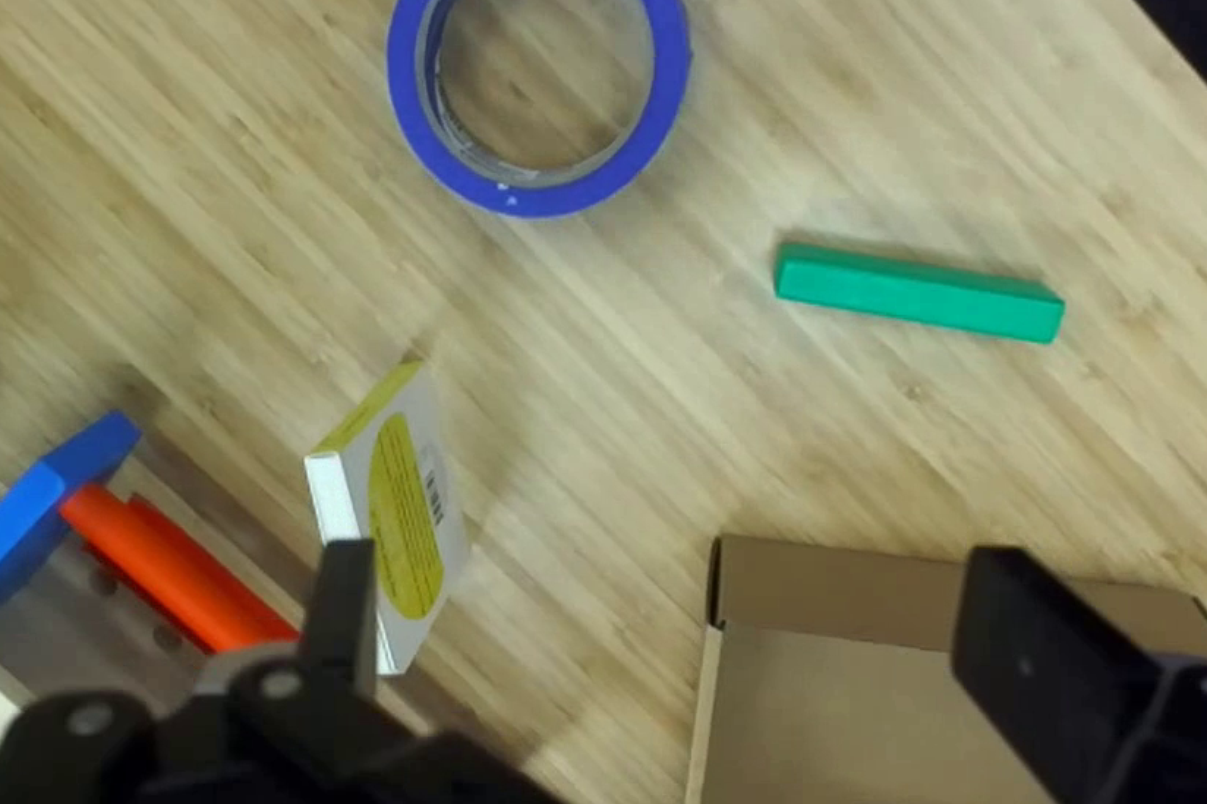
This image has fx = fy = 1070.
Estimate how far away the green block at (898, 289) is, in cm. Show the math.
Actual size ~ 9.3 cm
Edges: (776, 269), (1062, 317)
Size in pixels = sqrt((1062 - 776)**2 + (317 - 269)**2) = 290 px
Depth = focal length * actual size / size in pixels = 1070 * 9.3 / 290 = 34.3 cm
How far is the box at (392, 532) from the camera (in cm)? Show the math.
Actual size ~ 9.4 cm
Edges: (363, 402), (419, 647)
Size in pixels = sqrt((419 - 363)**2 + (647 - 402)**2) = 251 px
Depth = focal length * actual size / size in pixels = 1070 * 9.4 / 251 = 40.1 cm
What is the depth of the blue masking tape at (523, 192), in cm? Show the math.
Actual size ~ 10.2 cm
Edges: (387, 66), (689, 66)
Size in pixels = 689 - 387 = 302 px
Depth = focal length * actual size / size in pixels = 1070 * 10.2 / 302 = 36.1 cm
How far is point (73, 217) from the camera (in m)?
0.45
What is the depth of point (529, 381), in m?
0.43
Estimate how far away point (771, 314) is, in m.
0.40
